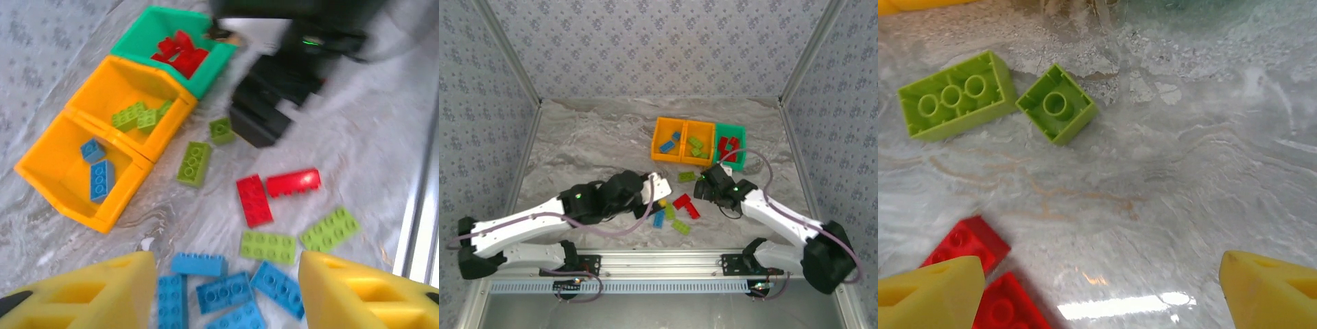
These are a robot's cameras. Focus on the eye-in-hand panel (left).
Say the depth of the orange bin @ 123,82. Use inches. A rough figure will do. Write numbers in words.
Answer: nineteen inches
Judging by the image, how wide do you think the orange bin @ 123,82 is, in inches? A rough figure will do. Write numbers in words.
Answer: five inches
